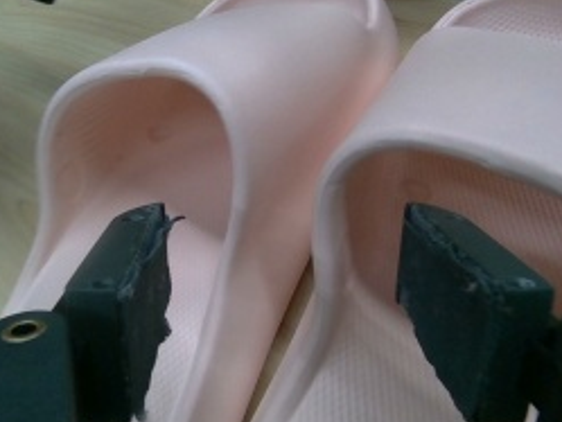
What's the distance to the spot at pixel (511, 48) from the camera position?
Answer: 0.133 m
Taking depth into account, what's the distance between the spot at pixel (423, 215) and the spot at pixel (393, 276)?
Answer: 0.077 m
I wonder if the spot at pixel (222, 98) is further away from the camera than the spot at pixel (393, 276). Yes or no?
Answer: no
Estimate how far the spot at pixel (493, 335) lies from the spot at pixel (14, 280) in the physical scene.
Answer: 0.199 m
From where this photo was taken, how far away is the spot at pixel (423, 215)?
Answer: 0.096 m
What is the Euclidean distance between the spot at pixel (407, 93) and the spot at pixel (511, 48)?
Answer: 0.036 m
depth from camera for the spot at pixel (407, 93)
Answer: 0.120 m
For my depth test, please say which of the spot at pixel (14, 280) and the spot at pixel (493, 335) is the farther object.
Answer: the spot at pixel (14, 280)
